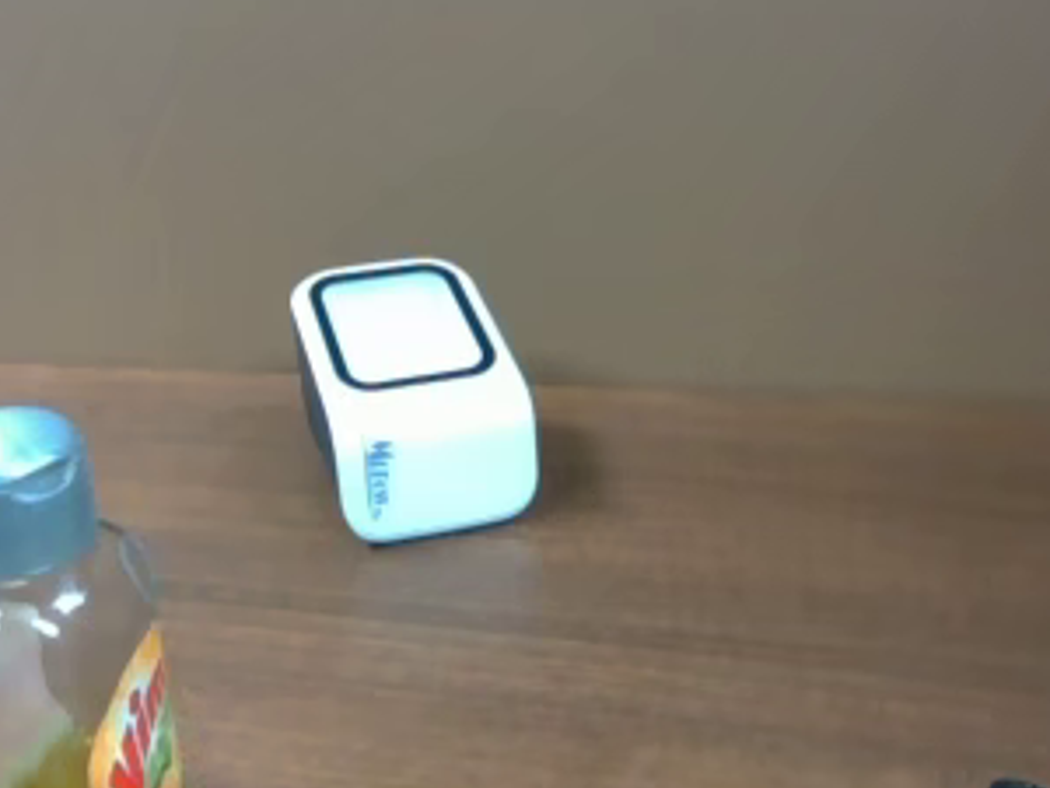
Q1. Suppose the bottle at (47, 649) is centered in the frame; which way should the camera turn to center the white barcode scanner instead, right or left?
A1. Right

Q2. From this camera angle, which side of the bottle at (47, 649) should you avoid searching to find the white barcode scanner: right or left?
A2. Left

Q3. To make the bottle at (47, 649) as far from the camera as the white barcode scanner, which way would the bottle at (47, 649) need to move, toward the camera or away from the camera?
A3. Away from the camera

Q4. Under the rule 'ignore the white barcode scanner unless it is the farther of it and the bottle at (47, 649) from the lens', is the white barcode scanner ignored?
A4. No

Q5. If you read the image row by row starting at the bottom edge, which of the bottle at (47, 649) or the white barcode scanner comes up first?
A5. The bottle

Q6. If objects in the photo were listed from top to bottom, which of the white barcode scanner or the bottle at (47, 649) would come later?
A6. The bottle

